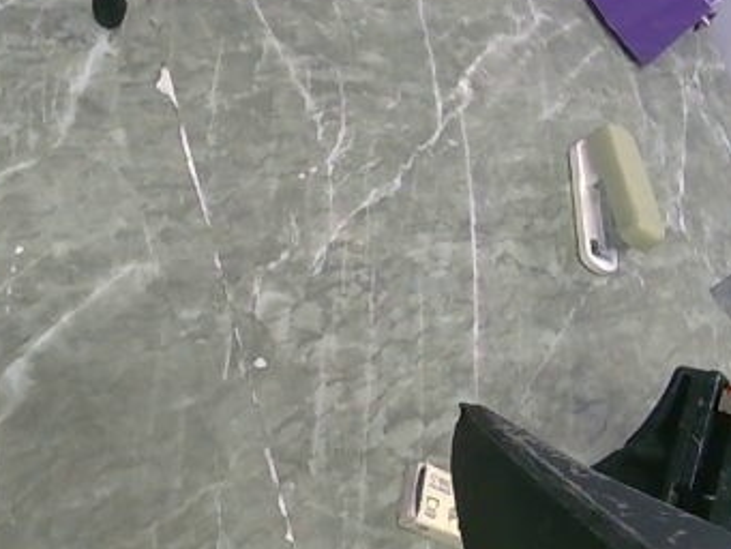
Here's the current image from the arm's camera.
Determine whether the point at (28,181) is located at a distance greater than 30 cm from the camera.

yes

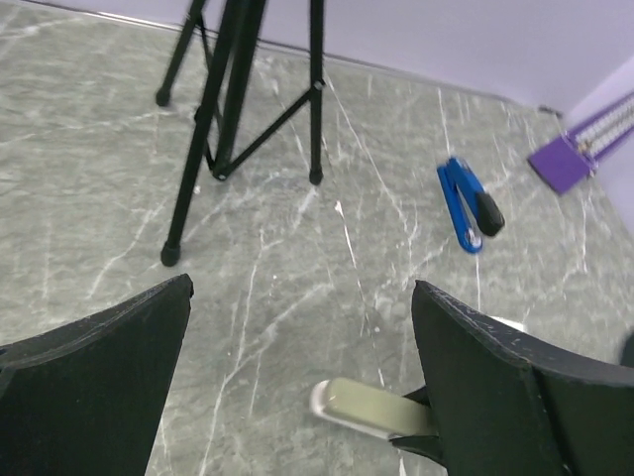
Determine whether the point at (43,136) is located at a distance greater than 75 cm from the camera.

no

